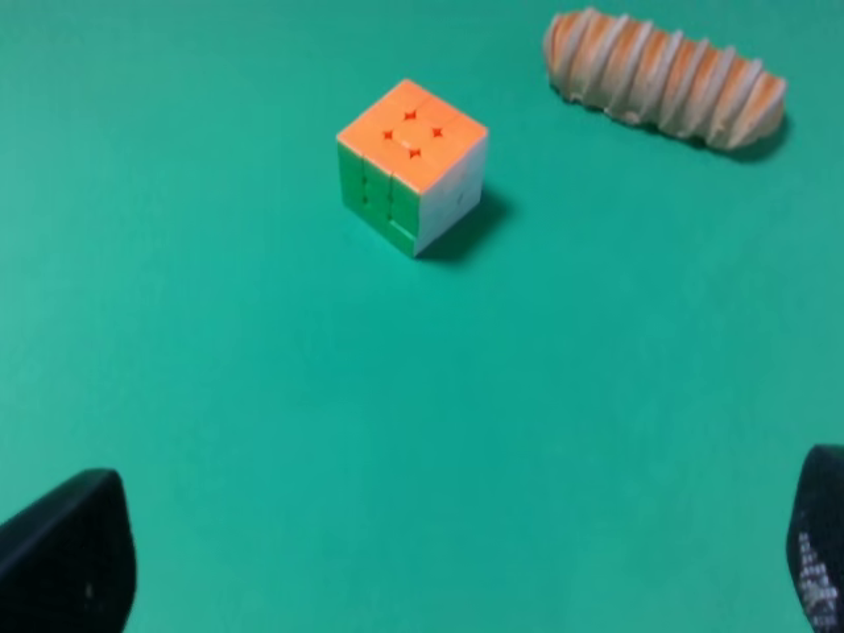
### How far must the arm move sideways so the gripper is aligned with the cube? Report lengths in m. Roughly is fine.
left by 0.01 m

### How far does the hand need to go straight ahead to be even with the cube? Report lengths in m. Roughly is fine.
0.29 m

